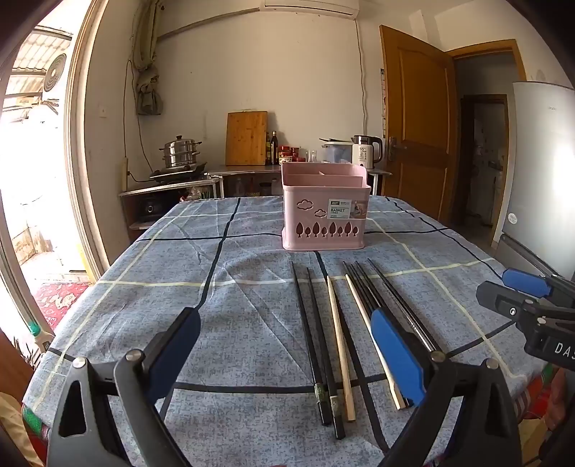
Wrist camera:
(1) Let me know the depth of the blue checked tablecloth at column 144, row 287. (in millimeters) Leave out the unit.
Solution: 267
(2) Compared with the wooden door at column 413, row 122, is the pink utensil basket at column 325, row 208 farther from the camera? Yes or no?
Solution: no
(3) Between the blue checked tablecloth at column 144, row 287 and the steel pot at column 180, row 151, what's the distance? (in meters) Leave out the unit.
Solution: 1.290
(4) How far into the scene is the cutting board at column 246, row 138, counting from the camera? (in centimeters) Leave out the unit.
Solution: 150.2
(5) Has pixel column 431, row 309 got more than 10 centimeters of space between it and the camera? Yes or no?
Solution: yes
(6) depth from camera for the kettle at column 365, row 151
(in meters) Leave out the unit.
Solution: 1.241
